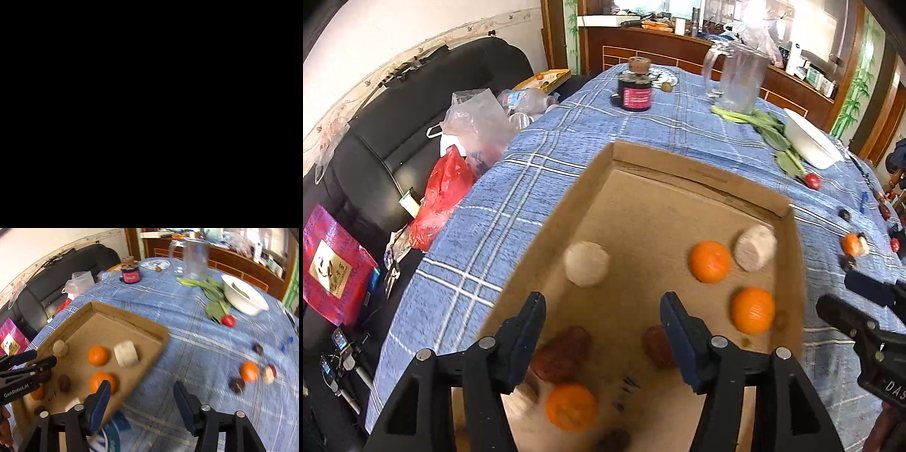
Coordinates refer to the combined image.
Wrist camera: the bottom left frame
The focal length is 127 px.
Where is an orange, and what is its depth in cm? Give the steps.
Position in the image: (98, 356)
Edge pixels: (87, 356), (109, 355)
Span in pixels = √((109 − 87)² + (356 − 355)²) = 22 px
Physical span ≈ 3.5 cm
Depth = focal length × physical span ÷ span in pixels = 127 × 3.5 ÷ 22 = 20.2 cm
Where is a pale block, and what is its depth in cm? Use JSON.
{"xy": [126, 353], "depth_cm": 17.5}
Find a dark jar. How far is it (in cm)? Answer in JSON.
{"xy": [131, 273], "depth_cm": 33.6}
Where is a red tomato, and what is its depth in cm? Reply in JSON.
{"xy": [228, 320], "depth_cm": 20.5}
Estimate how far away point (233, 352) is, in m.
0.185
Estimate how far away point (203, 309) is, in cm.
25.4
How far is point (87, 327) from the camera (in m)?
0.266
